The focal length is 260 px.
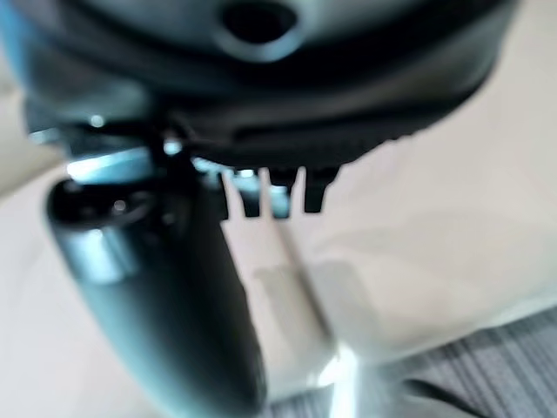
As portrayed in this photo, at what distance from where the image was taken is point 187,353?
2.92 inches

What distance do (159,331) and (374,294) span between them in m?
0.19

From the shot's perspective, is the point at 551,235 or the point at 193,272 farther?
the point at 551,235

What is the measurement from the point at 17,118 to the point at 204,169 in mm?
675

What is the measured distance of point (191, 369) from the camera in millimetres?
77

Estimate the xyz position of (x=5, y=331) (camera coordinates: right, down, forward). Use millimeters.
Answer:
(-394, 164, 374)

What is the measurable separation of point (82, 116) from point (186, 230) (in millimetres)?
32

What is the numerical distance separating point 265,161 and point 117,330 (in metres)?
0.06

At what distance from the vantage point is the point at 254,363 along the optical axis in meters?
0.09

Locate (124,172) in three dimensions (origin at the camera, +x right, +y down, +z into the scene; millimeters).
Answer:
(-35, -10, 60)

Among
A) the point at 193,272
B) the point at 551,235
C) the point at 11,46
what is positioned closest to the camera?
the point at 11,46

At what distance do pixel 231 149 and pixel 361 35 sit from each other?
3.4 centimetres

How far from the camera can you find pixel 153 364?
7.3cm

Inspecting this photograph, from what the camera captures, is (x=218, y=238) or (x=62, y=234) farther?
(x=218, y=238)

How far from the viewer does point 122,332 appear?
2.68 inches

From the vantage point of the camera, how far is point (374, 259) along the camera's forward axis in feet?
0.71

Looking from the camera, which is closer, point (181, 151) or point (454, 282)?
point (181, 151)

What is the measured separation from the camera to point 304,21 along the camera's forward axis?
0.04m

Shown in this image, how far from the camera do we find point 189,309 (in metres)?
0.07

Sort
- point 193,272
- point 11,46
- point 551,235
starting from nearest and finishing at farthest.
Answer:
1. point 11,46
2. point 193,272
3. point 551,235

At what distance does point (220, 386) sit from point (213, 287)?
3.4 cm

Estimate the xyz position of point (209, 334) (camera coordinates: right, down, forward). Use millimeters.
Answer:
(-20, 34, 76)

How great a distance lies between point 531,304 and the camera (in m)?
0.21
